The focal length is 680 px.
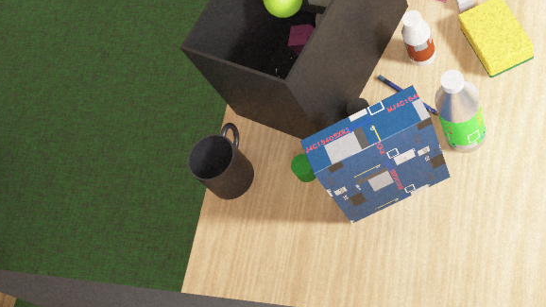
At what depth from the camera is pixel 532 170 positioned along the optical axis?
992 millimetres

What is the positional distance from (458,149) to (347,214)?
199 mm

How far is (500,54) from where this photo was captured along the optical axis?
3.430 ft

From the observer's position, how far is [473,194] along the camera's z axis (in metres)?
1.01

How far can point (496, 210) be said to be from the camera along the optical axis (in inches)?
38.83

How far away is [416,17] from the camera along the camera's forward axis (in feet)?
3.44

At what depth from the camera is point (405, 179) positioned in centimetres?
99.0

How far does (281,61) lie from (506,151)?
43.6 cm

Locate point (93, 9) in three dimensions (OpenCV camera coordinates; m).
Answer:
(-0.696, -0.556, 2.644)

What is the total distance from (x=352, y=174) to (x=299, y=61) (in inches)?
6.88

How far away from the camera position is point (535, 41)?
3.535 feet

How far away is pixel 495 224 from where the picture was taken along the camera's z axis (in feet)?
3.21

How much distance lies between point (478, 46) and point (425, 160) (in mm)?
234

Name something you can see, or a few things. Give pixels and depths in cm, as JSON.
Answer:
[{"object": "box", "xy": [378, 155], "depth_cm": 90.3}, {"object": "cylinder", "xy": [302, 168], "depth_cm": 109.5}, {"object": "block", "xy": [464, 0], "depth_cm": 112.7}, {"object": "bottle", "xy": [418, 39], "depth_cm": 106.5}]

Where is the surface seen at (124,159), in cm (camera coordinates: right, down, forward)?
(-49.6, 1.9, 227.6)
